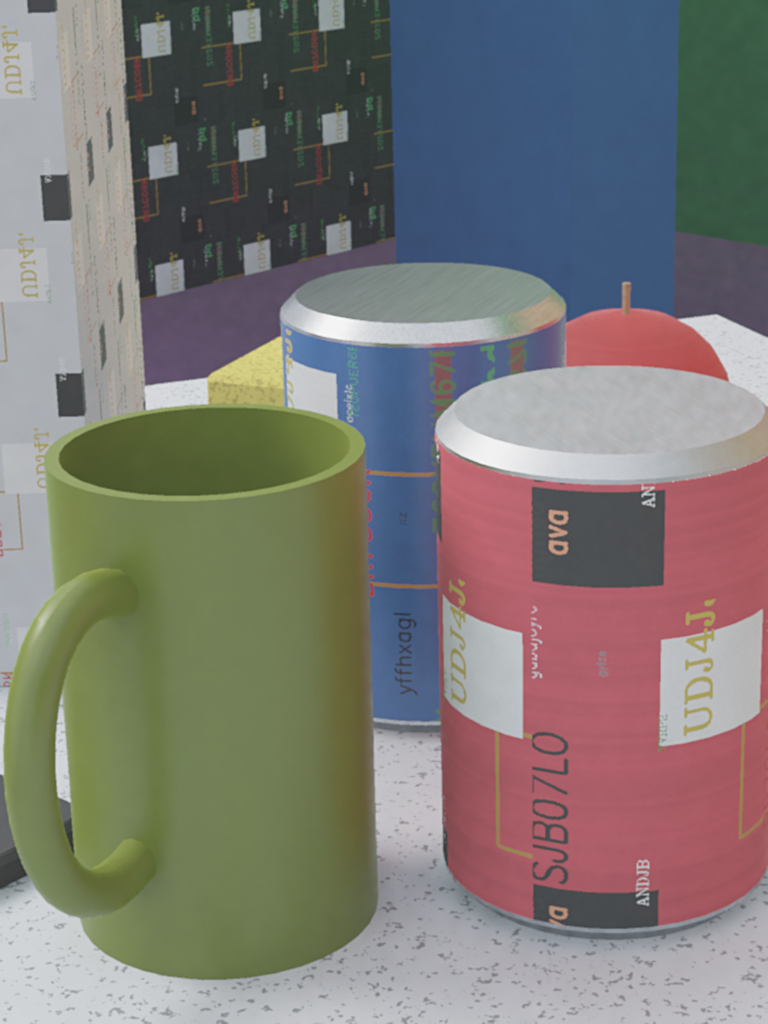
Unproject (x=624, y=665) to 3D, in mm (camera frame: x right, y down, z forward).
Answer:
(49, 31, 460)

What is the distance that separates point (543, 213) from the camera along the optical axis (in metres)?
2.738

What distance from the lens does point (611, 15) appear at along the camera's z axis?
2.605 metres

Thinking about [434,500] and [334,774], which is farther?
[434,500]

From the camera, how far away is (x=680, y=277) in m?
3.685

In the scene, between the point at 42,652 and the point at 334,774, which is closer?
the point at 42,652

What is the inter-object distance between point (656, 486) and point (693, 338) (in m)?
0.289

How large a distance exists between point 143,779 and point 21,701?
4.5cm

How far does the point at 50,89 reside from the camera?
568mm

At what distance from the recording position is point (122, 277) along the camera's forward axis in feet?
2.294

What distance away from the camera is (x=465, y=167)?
2.950 metres

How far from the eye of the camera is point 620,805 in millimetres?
471

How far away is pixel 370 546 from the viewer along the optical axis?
0.570 metres

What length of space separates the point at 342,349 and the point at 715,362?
0.210 meters

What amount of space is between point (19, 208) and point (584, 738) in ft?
0.707

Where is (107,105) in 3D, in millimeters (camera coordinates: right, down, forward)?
(-82, -121, 671)

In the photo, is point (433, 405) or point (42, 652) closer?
point (42, 652)
